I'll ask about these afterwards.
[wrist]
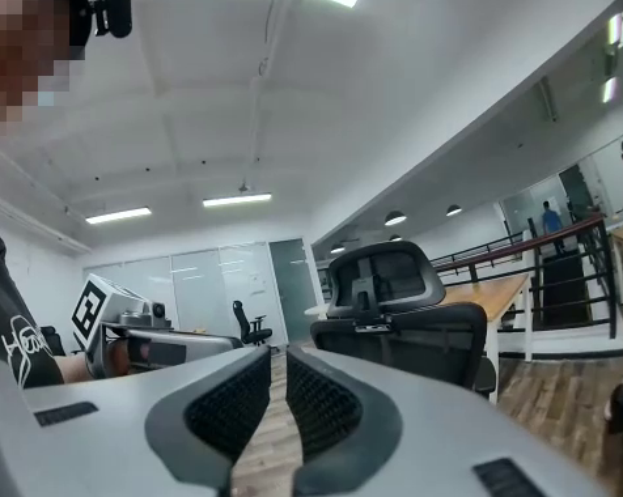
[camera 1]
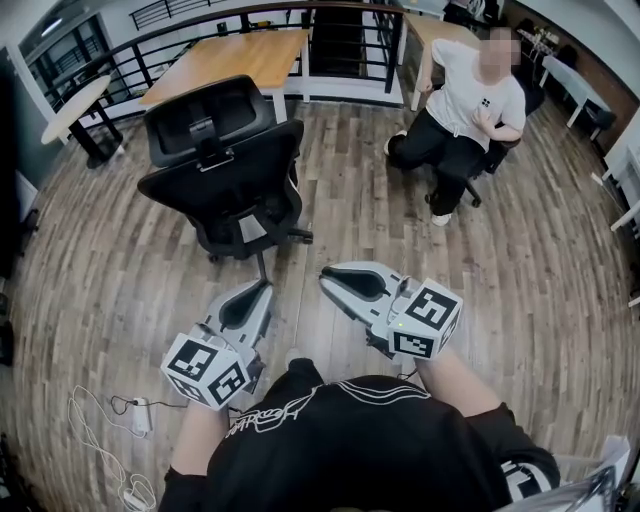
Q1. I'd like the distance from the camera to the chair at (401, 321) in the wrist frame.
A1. Somewhere near 45 cm.

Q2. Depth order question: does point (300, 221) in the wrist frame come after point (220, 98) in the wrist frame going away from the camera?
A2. Yes.

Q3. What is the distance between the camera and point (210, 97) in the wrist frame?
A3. 199 cm or so.

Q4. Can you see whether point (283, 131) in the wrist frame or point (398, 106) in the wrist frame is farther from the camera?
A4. Point (283, 131) in the wrist frame, by depth.

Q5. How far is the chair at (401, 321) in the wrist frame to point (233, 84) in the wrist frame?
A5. Roughly 294 cm.

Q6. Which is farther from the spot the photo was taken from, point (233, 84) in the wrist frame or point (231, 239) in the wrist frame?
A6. The farther one is point (231, 239) in the wrist frame.

